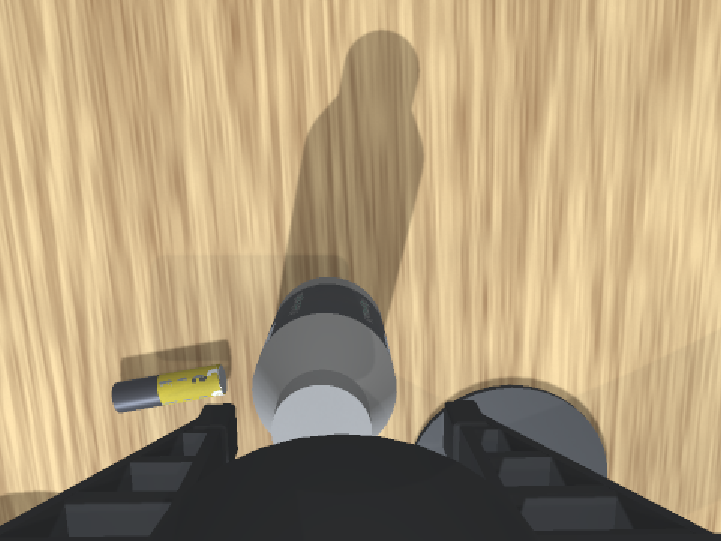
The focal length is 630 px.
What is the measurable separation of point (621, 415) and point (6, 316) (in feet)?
0.96

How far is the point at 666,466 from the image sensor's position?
31.0 centimetres

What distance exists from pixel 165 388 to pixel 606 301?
20.4 cm

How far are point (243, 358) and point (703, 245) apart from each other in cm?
21.5

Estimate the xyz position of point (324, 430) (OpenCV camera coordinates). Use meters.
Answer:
(-0.011, 0.048, 0.186)

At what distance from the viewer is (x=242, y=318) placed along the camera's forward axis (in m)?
0.29

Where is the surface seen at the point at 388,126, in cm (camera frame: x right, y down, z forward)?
(1.2, -6.2, 27.5)

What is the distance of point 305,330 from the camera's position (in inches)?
8.31

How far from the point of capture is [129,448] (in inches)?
11.80

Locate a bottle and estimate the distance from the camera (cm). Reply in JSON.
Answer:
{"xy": [326, 364], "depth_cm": 19.9}

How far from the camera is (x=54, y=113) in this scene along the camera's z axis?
269 millimetres

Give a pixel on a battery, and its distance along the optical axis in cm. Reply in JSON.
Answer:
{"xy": [170, 388], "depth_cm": 28.0}

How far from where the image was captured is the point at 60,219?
0.28 metres

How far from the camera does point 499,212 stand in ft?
0.93

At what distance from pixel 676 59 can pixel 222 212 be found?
203 mm

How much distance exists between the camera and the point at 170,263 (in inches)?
11.15
